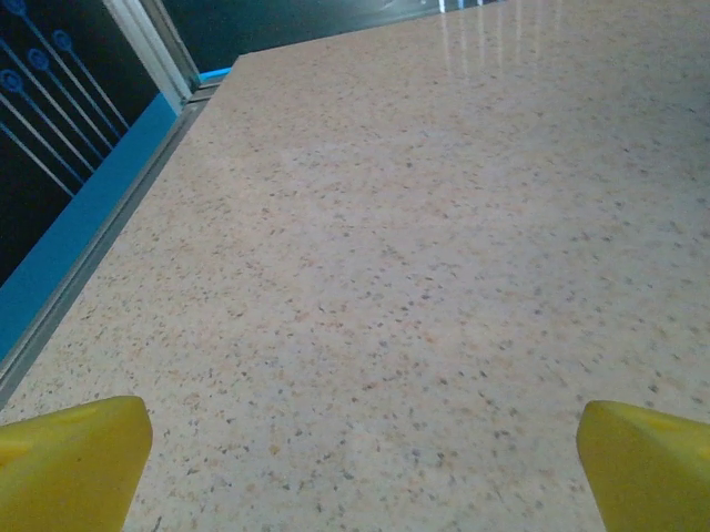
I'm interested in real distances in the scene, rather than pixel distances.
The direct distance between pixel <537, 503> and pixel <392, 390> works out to 7 cm.
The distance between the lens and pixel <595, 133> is 26 cm.
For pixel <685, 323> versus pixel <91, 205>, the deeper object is pixel <91, 205>.
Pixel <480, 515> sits 15 cm from the camera.
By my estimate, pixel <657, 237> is 21 cm from the camera.
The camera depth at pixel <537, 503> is 15 cm.
